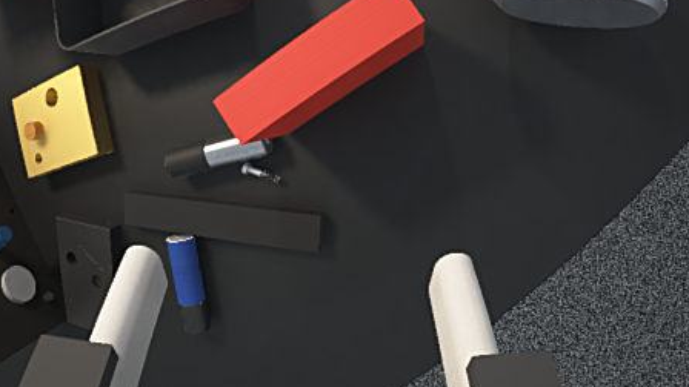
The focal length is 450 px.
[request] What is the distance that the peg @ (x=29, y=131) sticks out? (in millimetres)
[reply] 9 mm.
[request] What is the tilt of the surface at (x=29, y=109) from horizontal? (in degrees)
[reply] 0 degrees.
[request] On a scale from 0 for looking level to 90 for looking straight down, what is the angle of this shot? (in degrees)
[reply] 75 degrees.
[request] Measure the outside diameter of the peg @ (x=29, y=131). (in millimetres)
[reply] 13 mm.
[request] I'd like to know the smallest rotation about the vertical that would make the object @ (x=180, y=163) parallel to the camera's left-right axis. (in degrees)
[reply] 13 degrees.
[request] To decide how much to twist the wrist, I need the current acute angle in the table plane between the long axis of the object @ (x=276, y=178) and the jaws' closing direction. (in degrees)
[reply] 17 degrees.
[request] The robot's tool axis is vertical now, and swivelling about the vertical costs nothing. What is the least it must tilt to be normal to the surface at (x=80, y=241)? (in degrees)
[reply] 0 degrees.
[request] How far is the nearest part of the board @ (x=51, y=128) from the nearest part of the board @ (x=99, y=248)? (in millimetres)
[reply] 34 mm.
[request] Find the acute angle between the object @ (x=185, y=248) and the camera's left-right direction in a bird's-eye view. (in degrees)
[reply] 85 degrees.
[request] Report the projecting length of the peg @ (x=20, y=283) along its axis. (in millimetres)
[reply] 7 mm.
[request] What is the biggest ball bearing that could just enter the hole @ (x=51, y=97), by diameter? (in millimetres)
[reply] 14 mm.
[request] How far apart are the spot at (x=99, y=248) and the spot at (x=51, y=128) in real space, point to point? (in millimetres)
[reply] 92 mm.
